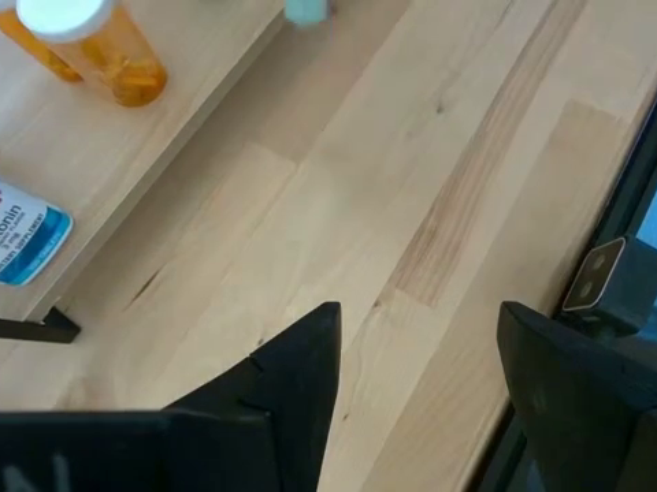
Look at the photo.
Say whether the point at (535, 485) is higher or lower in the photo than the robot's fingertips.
lower
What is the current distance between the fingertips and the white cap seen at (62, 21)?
around 23.3 cm
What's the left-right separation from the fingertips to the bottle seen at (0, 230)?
19.4 cm left
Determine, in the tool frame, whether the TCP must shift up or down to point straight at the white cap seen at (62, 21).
up
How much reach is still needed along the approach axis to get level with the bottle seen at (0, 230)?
around 10.6 cm
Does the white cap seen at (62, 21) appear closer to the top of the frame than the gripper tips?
yes
